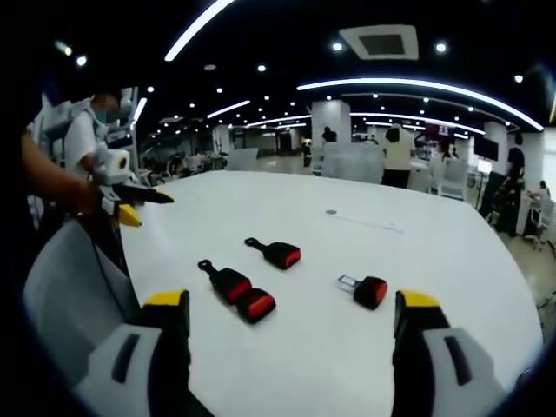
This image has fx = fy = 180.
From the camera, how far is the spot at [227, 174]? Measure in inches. 61.7 in from the camera.
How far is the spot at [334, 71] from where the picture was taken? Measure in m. Its depth is about 3.196 m.
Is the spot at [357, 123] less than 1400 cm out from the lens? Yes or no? yes
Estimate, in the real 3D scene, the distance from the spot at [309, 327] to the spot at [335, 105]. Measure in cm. It comes to 622.4 cm.
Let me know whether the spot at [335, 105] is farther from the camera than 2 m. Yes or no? yes
